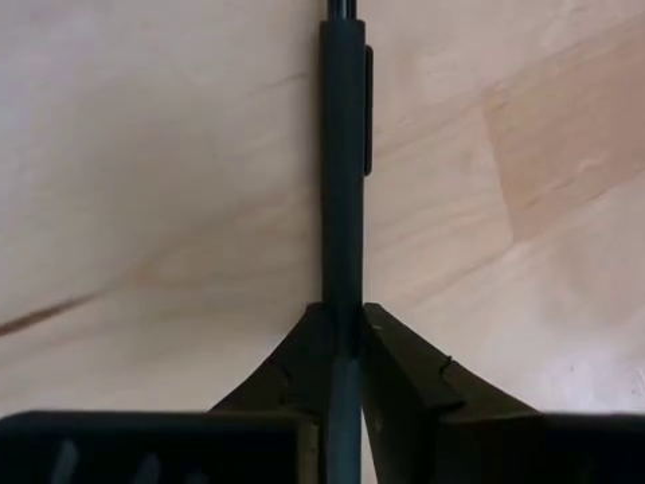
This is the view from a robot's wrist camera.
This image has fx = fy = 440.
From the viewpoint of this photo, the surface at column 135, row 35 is 82 mm away.
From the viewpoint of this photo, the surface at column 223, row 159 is 93 mm away.
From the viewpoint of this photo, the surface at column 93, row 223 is 86 mm away.
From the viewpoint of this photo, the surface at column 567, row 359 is 146 mm away.
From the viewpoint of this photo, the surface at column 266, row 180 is 97 mm away.
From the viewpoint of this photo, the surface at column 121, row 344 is 92 mm away.
